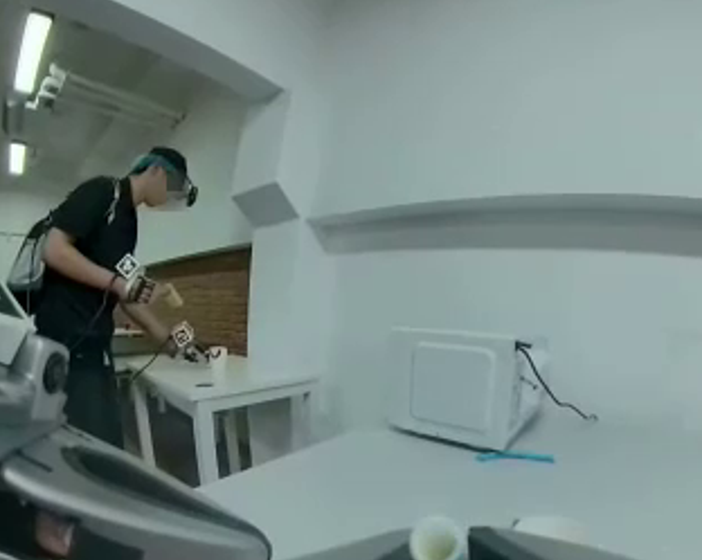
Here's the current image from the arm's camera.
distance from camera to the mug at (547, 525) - 22 cm
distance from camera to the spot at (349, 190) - 158 cm
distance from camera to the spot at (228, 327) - 243 cm
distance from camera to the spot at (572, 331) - 99 cm
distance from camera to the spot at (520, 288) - 114 cm
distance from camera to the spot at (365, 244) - 167 cm
